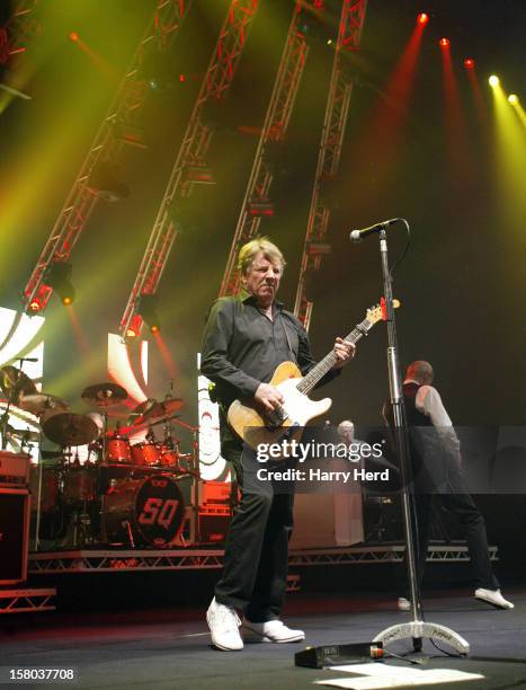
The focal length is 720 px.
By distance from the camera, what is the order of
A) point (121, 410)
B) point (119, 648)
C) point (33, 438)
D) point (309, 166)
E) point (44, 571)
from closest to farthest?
point (119, 648)
point (44, 571)
point (33, 438)
point (121, 410)
point (309, 166)

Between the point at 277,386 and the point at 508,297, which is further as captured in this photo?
the point at 508,297

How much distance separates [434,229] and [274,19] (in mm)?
4205

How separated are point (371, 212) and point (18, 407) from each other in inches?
264

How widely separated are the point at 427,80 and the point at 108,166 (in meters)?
5.22

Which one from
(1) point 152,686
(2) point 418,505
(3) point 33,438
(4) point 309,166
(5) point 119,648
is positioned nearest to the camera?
(1) point 152,686

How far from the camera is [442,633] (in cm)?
251

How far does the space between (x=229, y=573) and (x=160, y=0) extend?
9.19 meters

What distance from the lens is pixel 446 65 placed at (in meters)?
11.1

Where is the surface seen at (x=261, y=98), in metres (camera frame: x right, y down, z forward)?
(-0.02, -4.11, 12.04)

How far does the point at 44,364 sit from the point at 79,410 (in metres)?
0.75

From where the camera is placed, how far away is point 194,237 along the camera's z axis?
11.1 metres

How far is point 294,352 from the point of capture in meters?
3.50

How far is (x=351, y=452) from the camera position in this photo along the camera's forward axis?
10.6 ft

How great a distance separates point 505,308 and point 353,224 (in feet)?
9.96

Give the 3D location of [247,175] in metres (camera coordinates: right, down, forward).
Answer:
(-0.26, -2.82, 12.02)

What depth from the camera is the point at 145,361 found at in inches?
418

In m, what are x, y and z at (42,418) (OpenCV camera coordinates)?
(-2.32, 0.77, 7.57)

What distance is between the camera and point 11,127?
9.32 meters

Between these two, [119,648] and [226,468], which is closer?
[119,648]

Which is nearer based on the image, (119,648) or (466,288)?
(119,648)

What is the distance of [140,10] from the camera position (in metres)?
10.3

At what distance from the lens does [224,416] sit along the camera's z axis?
3336mm
